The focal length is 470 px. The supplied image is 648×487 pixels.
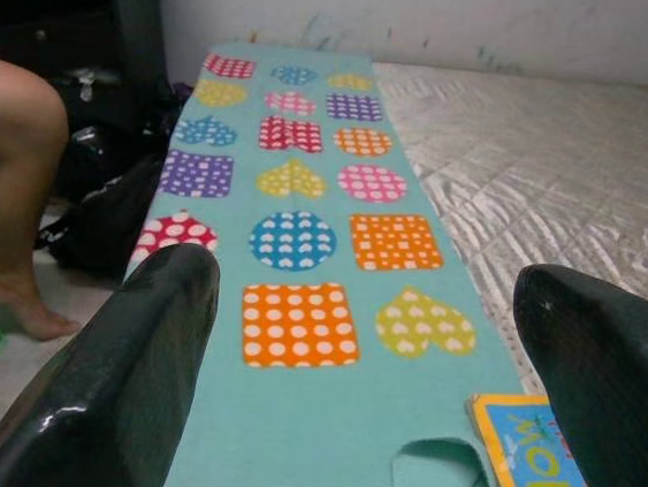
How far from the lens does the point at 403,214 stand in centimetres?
77.8

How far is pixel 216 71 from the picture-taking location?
1125 mm

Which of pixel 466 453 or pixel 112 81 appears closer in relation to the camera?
pixel 466 453

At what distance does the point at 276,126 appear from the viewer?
0.97 m

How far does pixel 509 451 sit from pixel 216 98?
0.87 m

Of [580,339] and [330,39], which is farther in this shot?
[330,39]

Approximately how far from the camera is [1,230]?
795 mm

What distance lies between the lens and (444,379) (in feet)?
1.74

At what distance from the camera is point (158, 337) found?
0.07 metres

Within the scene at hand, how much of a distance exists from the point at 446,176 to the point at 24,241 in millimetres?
763

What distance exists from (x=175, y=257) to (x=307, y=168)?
78.1 cm

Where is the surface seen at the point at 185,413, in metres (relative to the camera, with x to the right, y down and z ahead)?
(-0.025, 0.031, 0.087)

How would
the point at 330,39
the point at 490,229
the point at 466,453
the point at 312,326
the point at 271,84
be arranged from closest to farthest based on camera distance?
1. the point at 466,453
2. the point at 312,326
3. the point at 490,229
4. the point at 271,84
5. the point at 330,39

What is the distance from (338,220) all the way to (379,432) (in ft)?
1.18

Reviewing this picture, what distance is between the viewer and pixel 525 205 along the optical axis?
837mm

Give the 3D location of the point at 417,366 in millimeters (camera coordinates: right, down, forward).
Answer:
(108, 142, 539)

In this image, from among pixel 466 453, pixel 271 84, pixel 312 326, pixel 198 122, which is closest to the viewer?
pixel 466 453

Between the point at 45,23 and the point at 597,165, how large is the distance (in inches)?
46.25

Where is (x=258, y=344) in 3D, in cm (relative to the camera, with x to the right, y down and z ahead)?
(-7.5, 11.6, 54.3)

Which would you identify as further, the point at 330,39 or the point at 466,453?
the point at 330,39

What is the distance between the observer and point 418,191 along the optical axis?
84.0cm

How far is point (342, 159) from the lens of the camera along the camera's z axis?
2.948 feet

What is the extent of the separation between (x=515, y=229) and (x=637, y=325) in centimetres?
75.9
